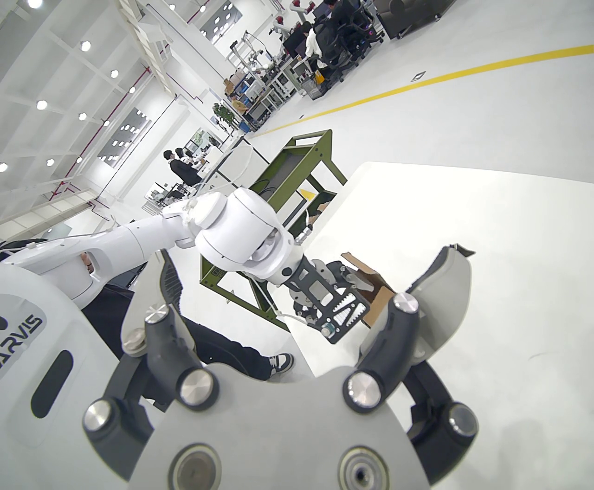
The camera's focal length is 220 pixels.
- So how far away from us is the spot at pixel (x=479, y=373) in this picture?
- around 30 cm
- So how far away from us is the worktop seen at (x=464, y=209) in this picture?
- around 45 cm
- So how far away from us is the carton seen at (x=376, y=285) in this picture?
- around 38 cm
